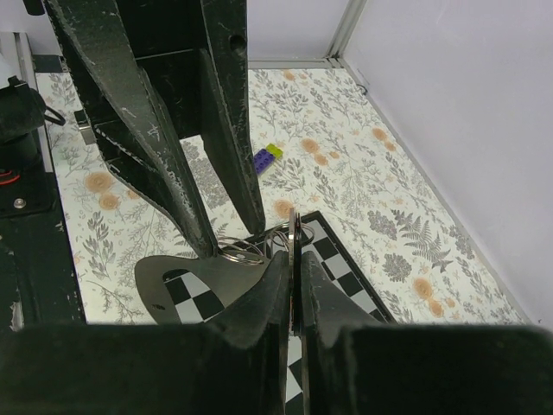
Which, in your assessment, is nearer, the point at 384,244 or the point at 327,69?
the point at 384,244

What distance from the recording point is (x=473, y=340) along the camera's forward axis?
3.2 centimetres

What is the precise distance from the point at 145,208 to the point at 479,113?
64.6 cm

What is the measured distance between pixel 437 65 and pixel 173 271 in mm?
678

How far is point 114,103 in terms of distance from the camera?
0.461ft

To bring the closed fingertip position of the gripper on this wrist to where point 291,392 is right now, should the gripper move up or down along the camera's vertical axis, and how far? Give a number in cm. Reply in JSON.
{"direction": "down", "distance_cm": 3.0}

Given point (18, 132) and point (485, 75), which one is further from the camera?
point (485, 75)

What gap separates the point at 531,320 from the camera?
68.9cm

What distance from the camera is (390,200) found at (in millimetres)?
760

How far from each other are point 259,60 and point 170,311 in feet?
2.199

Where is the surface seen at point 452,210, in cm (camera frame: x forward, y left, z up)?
(80.1, -38.8, -0.7)

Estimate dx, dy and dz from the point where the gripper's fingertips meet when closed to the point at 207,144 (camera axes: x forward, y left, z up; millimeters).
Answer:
(47, 43, 52)

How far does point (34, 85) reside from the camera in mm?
668

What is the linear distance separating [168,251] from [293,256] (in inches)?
18.26

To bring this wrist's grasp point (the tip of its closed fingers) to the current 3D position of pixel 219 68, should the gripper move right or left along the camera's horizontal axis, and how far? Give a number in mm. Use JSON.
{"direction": "left", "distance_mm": 30}

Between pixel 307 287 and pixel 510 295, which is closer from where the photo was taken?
pixel 307 287

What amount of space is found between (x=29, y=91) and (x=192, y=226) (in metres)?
0.456

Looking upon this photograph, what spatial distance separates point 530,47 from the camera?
2.011 ft

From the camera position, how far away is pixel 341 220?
692 millimetres

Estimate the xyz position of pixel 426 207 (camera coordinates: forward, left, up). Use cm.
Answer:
(77.8, -31.9, -0.1)

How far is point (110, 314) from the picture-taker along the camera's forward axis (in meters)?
0.492

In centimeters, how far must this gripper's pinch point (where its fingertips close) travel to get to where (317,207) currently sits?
54.9

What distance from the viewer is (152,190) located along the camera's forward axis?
181 millimetres

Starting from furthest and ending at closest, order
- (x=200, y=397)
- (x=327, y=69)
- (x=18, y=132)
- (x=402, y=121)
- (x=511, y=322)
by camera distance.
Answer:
(x=327, y=69)
(x=402, y=121)
(x=511, y=322)
(x=18, y=132)
(x=200, y=397)

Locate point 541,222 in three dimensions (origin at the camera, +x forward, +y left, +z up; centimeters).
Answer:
(65.4, -48.6, -2.8)

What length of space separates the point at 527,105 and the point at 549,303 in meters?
0.370

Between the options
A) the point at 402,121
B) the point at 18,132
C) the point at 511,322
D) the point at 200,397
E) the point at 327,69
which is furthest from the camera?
the point at 327,69
